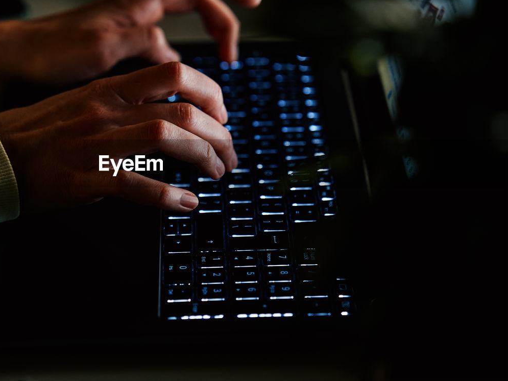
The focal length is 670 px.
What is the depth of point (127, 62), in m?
0.803
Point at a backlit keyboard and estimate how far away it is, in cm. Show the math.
Pixel: (256, 204)
Edges: (238, 317), (279, 56)
Span in pixels = √((279 - 238)² + (317 - 56)²) = 264 px
Actual span ≈ 26.0 cm
Distance = focal length · actual span / span in pixels = 670 · 26.0 / 264 = 66.0 cm
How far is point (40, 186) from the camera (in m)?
0.650
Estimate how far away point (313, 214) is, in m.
0.658
